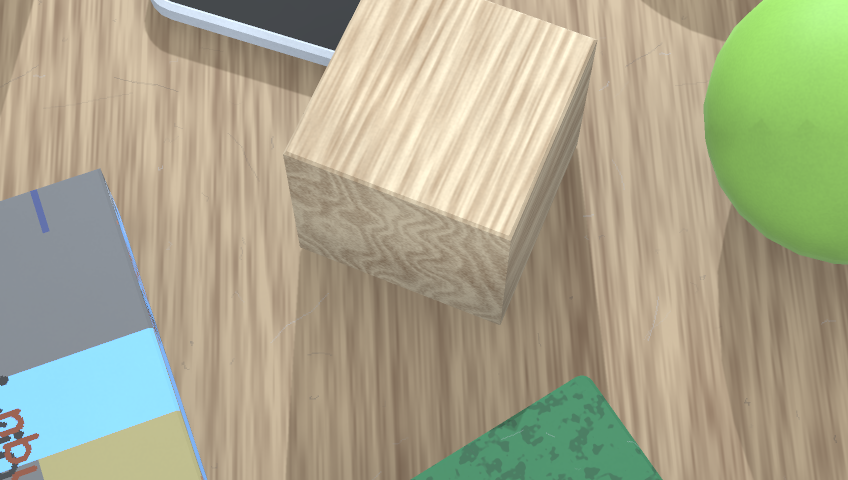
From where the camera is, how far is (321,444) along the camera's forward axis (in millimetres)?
405

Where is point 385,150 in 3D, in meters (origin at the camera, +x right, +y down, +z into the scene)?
(-0.009, -0.021, 0.374)

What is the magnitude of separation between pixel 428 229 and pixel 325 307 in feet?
0.173

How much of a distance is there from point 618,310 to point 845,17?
0.096m

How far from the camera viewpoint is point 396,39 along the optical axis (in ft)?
1.267

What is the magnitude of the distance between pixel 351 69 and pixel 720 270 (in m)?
0.115

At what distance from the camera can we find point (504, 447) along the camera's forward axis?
368mm

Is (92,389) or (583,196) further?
(583,196)

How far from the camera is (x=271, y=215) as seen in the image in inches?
16.95

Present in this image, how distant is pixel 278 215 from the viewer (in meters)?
0.431

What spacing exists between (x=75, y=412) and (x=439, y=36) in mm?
125

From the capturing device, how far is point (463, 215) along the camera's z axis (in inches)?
14.48

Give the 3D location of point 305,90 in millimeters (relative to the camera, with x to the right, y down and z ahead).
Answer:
(-33, -42, 446)

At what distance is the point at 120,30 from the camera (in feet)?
1.487

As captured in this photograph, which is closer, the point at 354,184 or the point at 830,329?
the point at 354,184

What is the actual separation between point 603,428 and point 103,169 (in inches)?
6.21

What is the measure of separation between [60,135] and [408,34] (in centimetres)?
11.2

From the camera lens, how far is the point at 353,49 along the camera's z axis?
0.385m

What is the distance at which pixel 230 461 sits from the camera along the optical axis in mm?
404

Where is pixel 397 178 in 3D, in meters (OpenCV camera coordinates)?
(-0.006, -0.014, 0.371)
